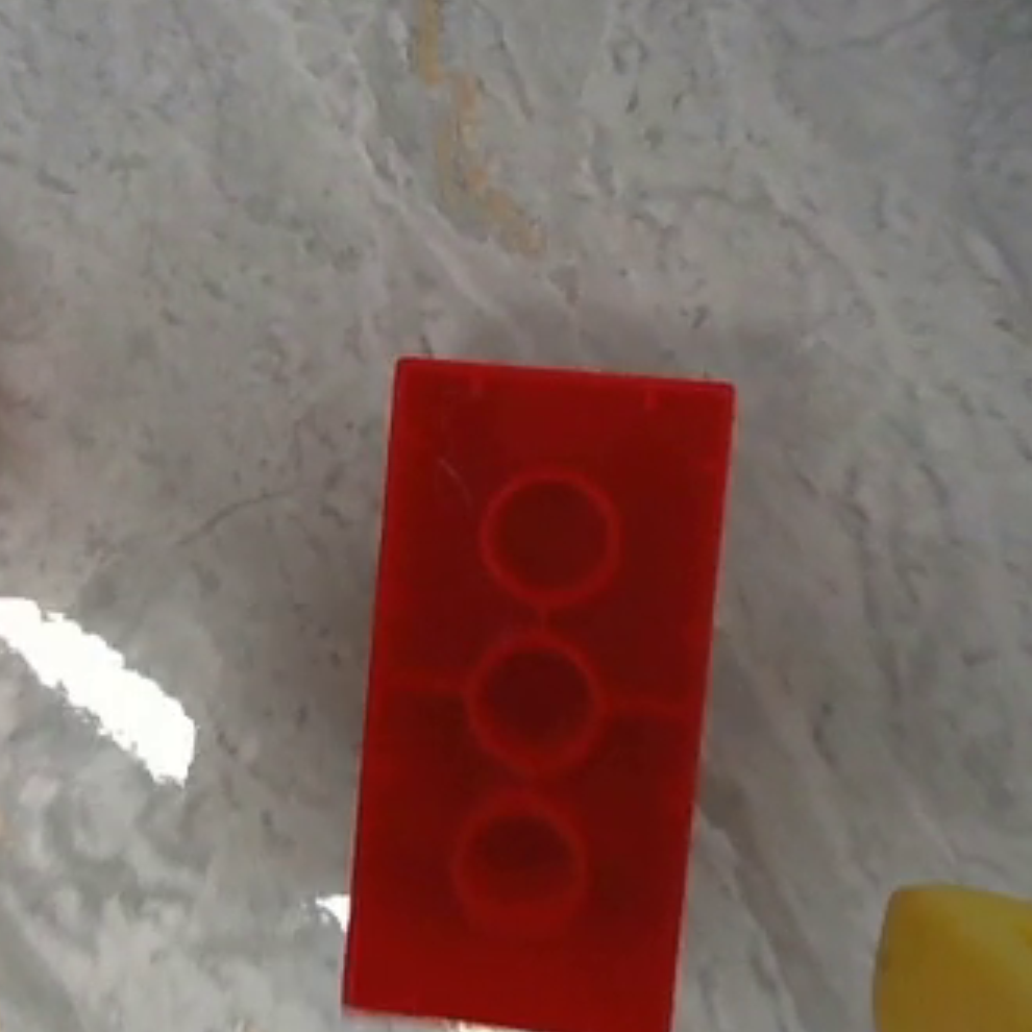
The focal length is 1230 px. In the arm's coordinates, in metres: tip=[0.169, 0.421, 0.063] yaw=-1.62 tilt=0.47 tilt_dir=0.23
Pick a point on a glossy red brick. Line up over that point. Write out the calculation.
Glossy red brick: at (555, 498)
Going straight down, the gripper lands at: (464, 862)
Gap right in the image: about 0.009 m
Gap up in the image: about 0.034 m
Image right, in the arm's axes = (cos(yaw), sin(yaw)) = (cos(-1.62), sin(-1.62)) = (-0.049, -0.999)
Image up, in the arm's axes = (-sin(yaw), cos(yaw)) = (0.999, -0.049)
Move = gap right * image right + gap up * image up = 0.009 * (-0.049, -0.999) + 0.034 * (0.999, -0.049) = (0.034, -0.011) m
Target = tip + move = (0.169, 0.421) + (0.034, -0.011) = (0.203, 0.410) m
Length of the move = sqrt(0.034^2 + (-0.011)^2) = 0.036 m
Lined up to begin with (within 0.02 m)? 0.036 >= 0.02, so no
